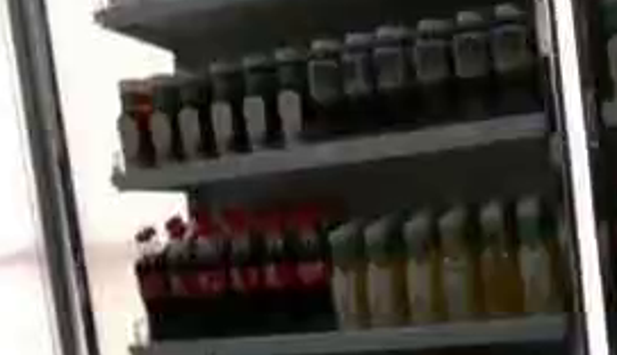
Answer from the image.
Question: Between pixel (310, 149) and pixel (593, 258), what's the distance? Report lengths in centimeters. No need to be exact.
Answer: Roughly 57 cm.

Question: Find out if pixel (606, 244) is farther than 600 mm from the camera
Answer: Yes.

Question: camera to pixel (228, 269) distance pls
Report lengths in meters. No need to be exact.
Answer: Roughly 1.54 m.

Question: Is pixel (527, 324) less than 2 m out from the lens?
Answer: Yes.

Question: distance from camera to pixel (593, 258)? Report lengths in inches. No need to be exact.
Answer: Roughly 45 in.

